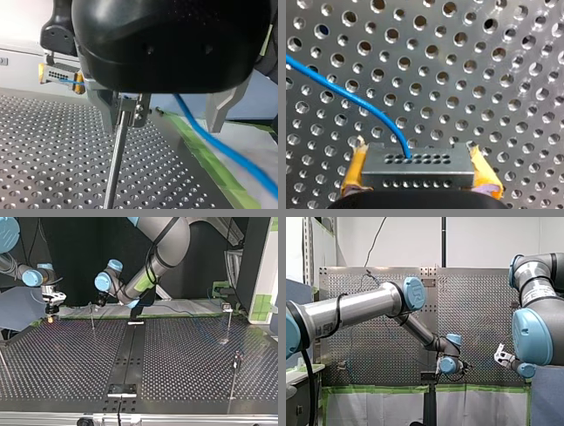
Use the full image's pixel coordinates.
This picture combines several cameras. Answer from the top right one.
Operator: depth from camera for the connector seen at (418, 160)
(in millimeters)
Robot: 111 millimeters from the camera.
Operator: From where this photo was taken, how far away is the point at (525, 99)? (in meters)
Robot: 0.222 meters.
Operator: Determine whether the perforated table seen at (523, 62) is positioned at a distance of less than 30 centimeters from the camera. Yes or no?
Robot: Yes.
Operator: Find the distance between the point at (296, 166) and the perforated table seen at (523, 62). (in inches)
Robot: About 7.3 inches apart.
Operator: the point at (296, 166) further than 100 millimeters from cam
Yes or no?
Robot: Yes.
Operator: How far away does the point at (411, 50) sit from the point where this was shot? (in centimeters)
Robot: Estimated at 20.3 centimeters.
